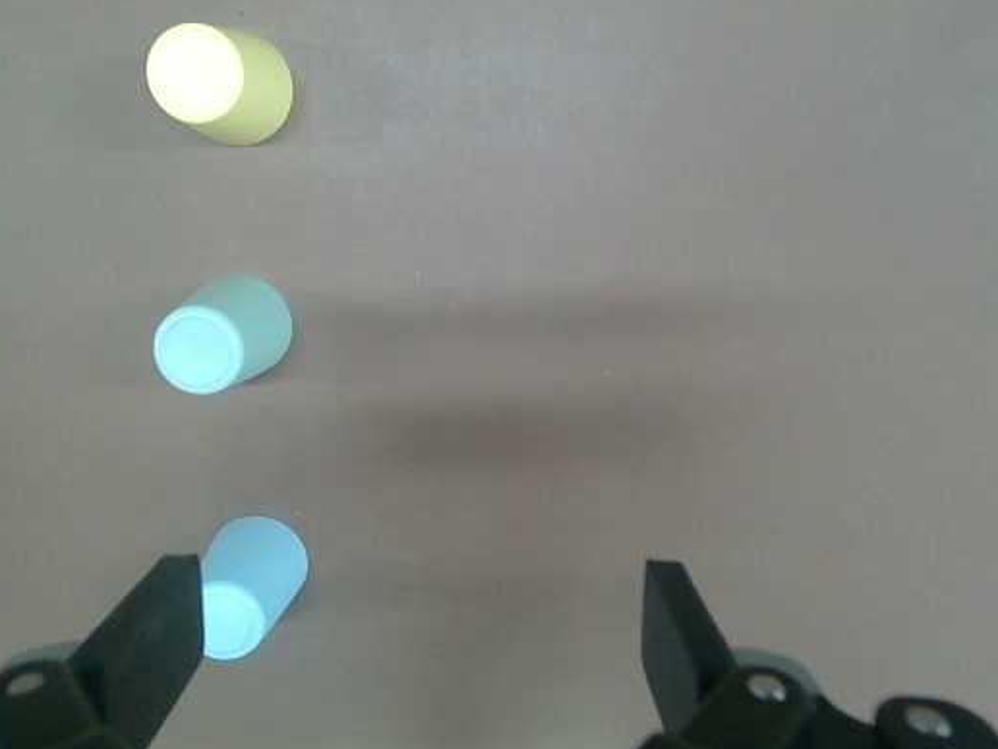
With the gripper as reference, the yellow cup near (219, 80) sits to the left.
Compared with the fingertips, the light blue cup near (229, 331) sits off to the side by 13.9 centimeters to the left.
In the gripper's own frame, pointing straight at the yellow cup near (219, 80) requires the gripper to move up.
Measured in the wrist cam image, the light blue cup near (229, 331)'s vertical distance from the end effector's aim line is 0.9 centimeters up.
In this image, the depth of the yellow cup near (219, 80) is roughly 42.9 centimeters.
